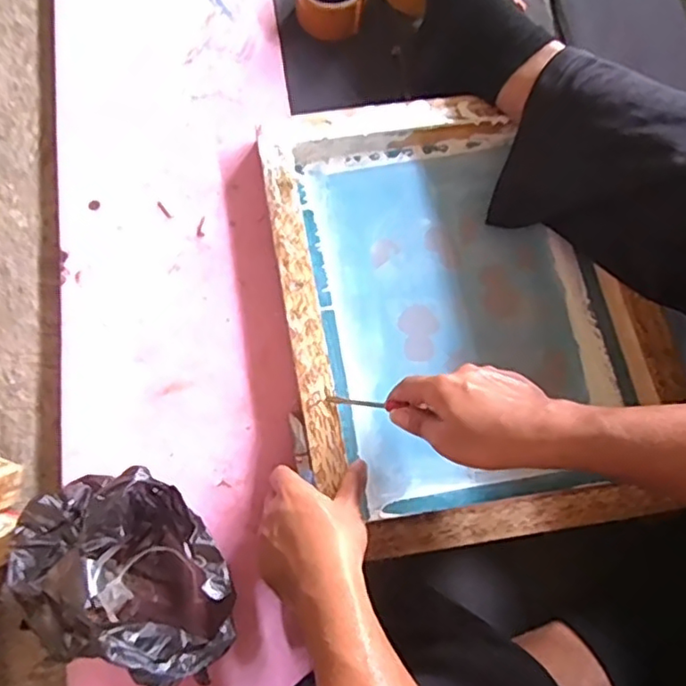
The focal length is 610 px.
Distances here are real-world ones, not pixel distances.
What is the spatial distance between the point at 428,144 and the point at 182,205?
11.37 inches

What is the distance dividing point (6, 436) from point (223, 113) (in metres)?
0.428

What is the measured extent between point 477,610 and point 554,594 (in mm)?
67

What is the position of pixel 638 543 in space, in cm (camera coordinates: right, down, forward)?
(24.9, 16.9, 51.6)

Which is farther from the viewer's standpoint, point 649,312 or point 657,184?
point 649,312

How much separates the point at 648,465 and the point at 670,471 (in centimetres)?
1.3

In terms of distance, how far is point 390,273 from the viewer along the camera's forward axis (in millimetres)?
647

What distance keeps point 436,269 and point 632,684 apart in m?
0.409

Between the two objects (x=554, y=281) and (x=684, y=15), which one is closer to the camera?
(x=554, y=281)

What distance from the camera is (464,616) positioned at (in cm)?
52.5

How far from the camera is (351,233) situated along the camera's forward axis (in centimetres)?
66.4

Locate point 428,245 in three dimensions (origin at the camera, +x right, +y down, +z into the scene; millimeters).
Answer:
(91, -105, 663)

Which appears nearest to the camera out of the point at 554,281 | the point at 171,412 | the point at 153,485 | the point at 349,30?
the point at 153,485

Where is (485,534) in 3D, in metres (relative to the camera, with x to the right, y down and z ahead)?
(0.127, 0.172, 0.543)

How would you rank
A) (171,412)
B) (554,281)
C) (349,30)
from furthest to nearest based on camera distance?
(349,30)
(554,281)
(171,412)

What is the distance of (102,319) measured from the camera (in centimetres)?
61.4

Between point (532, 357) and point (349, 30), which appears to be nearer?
point (532, 357)

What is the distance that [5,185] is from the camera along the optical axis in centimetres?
68.3

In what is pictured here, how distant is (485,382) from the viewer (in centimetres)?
49.4

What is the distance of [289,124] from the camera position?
26.04 inches

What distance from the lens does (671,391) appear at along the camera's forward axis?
592mm

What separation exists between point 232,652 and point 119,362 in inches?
11.67

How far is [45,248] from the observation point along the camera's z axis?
2.170 feet
